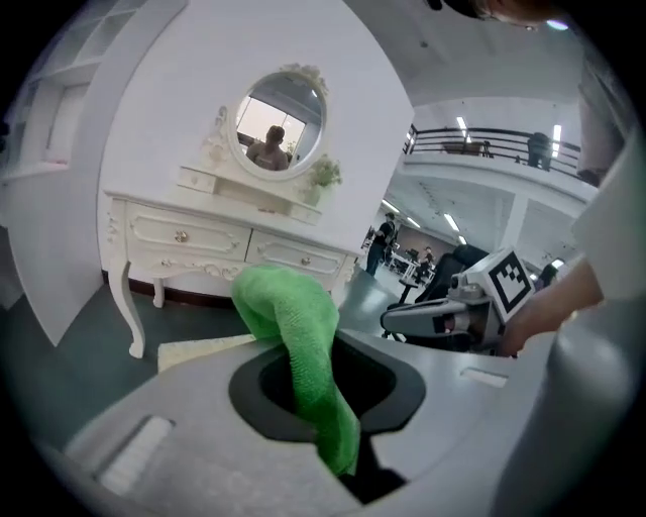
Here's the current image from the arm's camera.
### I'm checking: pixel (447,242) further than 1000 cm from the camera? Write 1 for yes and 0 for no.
0

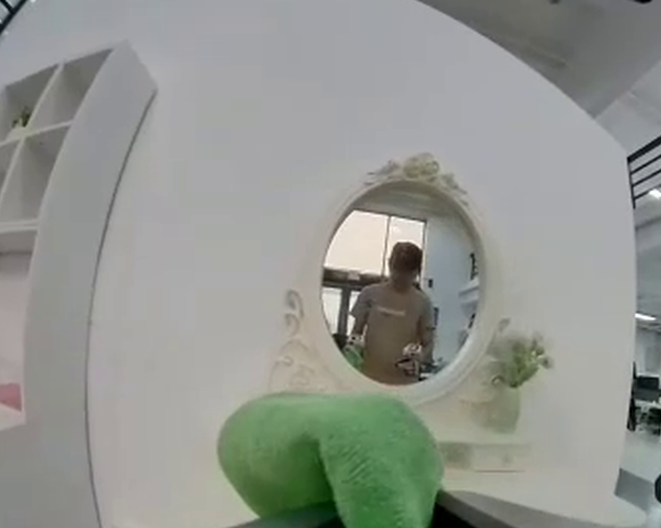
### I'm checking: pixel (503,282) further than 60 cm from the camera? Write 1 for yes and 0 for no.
1

